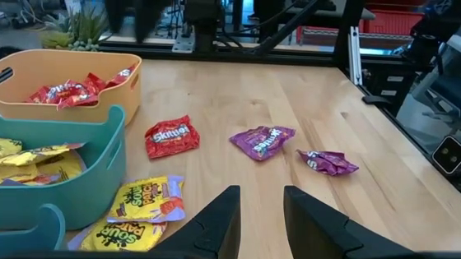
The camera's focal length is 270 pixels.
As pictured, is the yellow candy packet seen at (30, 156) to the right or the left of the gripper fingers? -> left
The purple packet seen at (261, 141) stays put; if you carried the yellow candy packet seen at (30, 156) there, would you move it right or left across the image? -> right
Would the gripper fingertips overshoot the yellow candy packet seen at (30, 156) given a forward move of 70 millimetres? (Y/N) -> N
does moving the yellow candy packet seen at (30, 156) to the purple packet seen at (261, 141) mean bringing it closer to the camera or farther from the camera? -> farther
